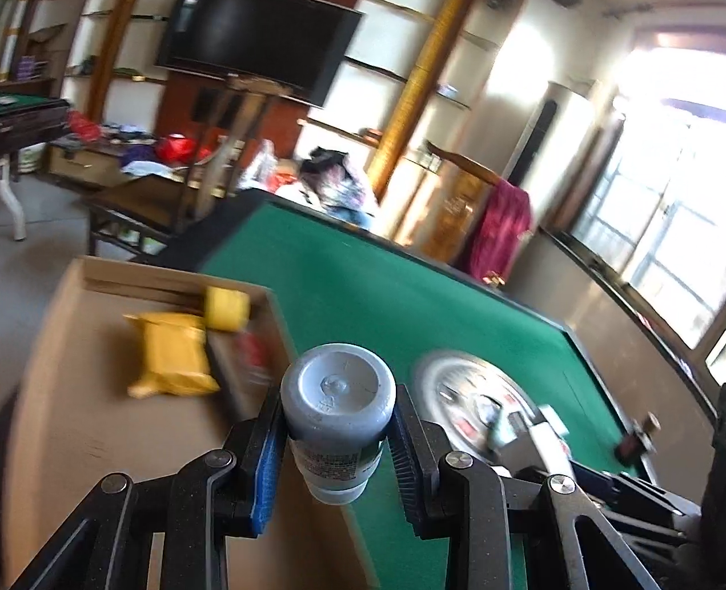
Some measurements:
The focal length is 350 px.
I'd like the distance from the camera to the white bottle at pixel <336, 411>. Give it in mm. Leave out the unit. 94
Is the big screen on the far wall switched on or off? It looks switched off, as the screen is dark.
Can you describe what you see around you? I'm holding a pale, bottle-like container in my gripper, above a shallow brown box with a yellow packet in it. The box is on a green-topped table that also has a round metallic tray on it. Behind the table are wooden chairs, piles of clothes and bags, shelves and a large dark screen, with a bright window on the right.
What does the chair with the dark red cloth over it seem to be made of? It seems to be made of wood.
